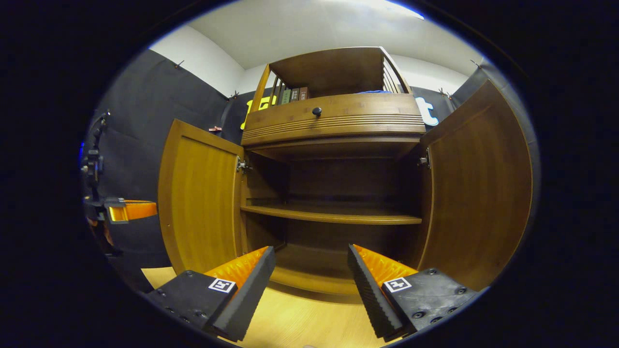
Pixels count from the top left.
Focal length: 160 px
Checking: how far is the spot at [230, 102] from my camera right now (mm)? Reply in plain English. The spot at [230, 102] appears at a camera distance of 1141mm.
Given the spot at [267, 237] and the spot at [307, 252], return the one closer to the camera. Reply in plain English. Of the spot at [267, 237] and the spot at [307, 252], the shallower in depth is the spot at [267, 237].
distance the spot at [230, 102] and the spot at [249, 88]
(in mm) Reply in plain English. distance from the spot at [230, 102] to the spot at [249, 88] is roughly 706mm
